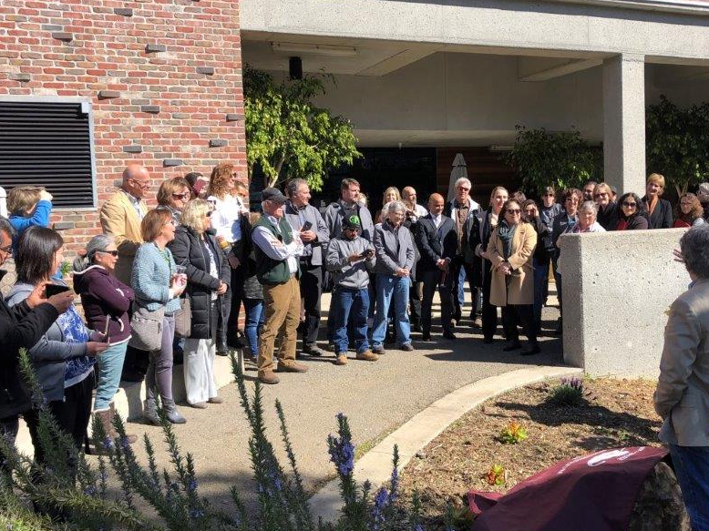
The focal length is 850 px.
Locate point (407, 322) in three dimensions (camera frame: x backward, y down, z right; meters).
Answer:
(-9.47, 0.64, 0.60)

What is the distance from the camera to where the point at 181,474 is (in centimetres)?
305

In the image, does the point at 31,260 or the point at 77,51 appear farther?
the point at 77,51

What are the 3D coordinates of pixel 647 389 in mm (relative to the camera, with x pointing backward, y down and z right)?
(-7881, 1170, 2766)

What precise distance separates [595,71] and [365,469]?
46.4 ft

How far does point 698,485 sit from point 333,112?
1232 centimetres

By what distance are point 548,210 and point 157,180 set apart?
4.87 meters

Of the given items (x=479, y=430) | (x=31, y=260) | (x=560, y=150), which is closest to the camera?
(x=31, y=260)

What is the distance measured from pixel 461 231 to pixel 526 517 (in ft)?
20.8

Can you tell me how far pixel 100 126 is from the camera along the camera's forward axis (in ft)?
32.0

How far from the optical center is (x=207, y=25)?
10.2 meters

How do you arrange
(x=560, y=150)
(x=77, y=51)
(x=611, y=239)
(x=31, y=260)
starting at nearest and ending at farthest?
(x=31, y=260) → (x=611, y=239) → (x=77, y=51) → (x=560, y=150)

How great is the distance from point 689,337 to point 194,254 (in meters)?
4.55

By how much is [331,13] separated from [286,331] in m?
4.79

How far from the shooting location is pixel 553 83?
17513 mm

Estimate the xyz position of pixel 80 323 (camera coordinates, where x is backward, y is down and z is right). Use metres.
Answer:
(-5.03, 0.34, -1.60)

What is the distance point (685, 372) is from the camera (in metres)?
3.98

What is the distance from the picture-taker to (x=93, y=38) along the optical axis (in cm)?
966

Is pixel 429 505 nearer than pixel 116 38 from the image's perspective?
Yes

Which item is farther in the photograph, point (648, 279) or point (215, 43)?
point (215, 43)

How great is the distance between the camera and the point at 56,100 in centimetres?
956

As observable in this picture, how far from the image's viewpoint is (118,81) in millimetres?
9796

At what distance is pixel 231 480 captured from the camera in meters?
5.48
